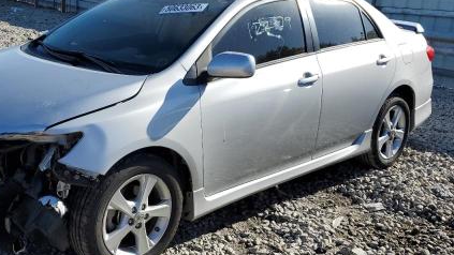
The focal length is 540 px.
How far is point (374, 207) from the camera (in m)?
4.477
